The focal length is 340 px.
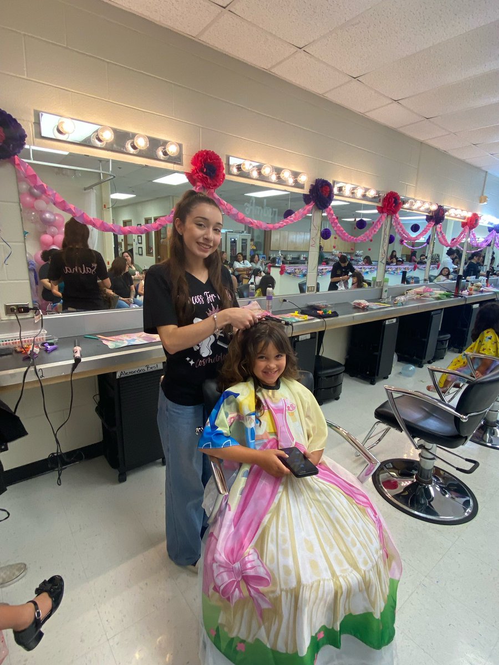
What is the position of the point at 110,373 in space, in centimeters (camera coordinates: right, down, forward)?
(-80, 24, 194)

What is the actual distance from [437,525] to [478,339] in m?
1.53

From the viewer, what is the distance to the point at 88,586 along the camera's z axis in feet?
4.79

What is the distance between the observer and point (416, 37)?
7.23ft

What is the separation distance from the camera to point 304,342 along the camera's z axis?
2.89 metres

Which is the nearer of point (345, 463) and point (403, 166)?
point (345, 463)

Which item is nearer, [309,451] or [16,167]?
[309,451]

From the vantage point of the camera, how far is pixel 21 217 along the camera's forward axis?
185 cm

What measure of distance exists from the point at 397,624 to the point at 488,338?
209cm

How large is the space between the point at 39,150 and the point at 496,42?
9.90 feet

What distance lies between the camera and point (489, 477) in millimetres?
2270

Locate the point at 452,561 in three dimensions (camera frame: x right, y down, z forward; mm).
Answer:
(981, 1107, 1625)

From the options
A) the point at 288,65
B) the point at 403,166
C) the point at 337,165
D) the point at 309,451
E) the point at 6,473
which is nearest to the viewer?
the point at 309,451

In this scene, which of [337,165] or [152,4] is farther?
[337,165]

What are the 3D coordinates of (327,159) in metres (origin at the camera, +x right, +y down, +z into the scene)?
(0.78, -1.72, 3.33)

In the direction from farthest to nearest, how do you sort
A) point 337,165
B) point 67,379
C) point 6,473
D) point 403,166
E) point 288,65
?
1. point 403,166
2. point 337,165
3. point 288,65
4. point 6,473
5. point 67,379

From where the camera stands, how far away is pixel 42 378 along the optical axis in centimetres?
157

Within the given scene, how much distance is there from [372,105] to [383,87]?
38 cm

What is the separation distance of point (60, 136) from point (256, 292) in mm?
1959

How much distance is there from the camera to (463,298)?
448 cm

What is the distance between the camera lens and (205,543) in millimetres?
1094

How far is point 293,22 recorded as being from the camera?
2078mm

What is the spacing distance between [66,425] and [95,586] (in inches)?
41.1
